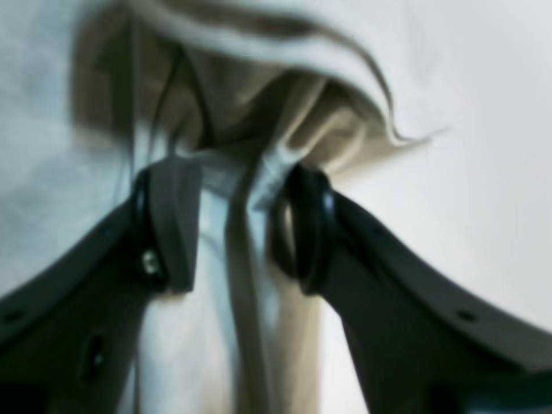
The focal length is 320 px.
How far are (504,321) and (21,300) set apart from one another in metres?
0.084

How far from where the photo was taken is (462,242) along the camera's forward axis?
16.8 cm

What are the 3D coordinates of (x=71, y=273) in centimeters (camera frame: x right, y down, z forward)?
(-4.2, 1.4, 6.0)

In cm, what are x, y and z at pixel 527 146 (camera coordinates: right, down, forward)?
(13.3, -3.2, 18.1)

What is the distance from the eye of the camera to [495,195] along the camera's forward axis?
17.5cm

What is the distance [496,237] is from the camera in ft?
0.589

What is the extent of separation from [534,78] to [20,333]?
9.22 inches

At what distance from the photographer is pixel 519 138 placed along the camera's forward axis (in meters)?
0.178

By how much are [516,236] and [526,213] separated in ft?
0.047

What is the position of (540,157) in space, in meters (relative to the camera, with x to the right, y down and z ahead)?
(0.144, -0.027, 0.187)

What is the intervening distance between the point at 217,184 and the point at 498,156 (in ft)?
0.490

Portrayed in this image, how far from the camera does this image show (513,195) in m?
0.181

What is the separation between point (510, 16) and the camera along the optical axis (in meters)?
0.165

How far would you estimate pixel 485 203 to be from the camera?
0.173 m

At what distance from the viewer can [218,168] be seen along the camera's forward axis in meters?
0.108

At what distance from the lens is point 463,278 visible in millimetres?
172
